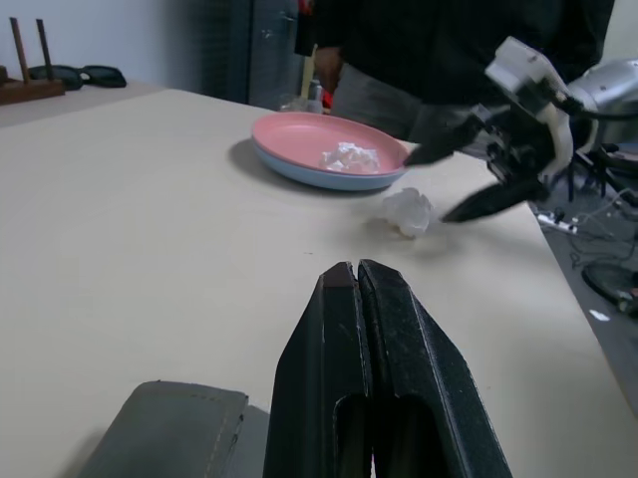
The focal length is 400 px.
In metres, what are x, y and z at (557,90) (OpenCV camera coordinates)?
(0.169, -0.107, 0.274)

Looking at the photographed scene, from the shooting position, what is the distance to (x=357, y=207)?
41.0 centimetres

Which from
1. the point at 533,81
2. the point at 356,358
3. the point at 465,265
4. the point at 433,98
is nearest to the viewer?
the point at 356,358

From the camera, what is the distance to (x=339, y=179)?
40.3 cm

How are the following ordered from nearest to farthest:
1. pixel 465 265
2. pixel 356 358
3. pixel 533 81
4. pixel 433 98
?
pixel 356 358 → pixel 533 81 → pixel 465 265 → pixel 433 98

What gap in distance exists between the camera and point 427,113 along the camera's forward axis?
32.35 inches

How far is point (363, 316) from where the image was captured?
0.242 feet

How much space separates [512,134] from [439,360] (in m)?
0.311

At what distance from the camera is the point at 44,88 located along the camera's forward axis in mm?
604

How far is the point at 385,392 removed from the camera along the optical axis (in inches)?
2.33

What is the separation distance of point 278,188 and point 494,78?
8.99 inches

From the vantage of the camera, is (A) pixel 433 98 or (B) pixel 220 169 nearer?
(B) pixel 220 169

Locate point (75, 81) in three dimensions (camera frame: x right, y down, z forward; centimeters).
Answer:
(-41.9, -27.4, 66.2)

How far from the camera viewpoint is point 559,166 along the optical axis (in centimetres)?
30.8

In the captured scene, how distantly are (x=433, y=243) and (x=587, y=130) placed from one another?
15.8 cm

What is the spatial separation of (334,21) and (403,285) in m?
0.882

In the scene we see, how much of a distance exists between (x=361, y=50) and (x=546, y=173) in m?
0.623

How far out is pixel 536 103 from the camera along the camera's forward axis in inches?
11.04

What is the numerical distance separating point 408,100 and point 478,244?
1.744 ft

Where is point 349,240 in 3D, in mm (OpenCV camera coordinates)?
(27, 0, 354)

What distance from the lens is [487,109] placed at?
0.336m
